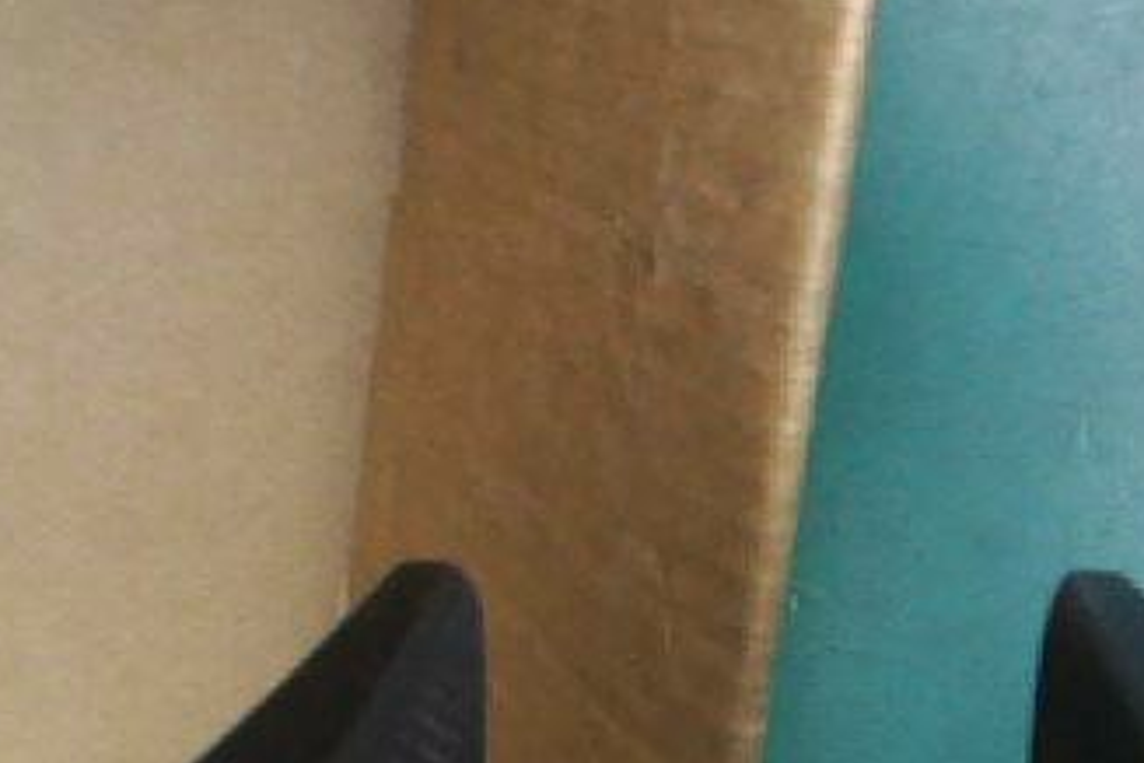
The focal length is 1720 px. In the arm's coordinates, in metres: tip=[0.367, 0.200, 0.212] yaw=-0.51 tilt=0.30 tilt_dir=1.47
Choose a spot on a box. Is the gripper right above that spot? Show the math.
Box: pixel (239, 5)
Spot straight below the gripper: (850, 382)
Offset right in the picture ~ -0.086 m
Offset up in the picture ~ 0.052 m
Picture right, in the arm's axes = (cos(yaw), sin(yaw)) = (cos(-0.51), sin(-0.51)) = (0.873, -0.488)
Picture up, in the arm's axes = (-sin(yaw), cos(yaw)) = (0.488, 0.873)
Move = offset right * picture right + offset up * picture up = -0.086 * (0.873, -0.488) + 0.052 * (0.488, 0.873) = (-0.050, 0.087) m
Target = tip + move = (0.367, 0.200) + (-0.050, 0.087) = (0.317, 0.287) m
Length of the move = sqrt((-0.050)**2 + 0.087**2) = 0.100 m
Lined up (within 0.02 m)? 0.100 >= 0.02, so no
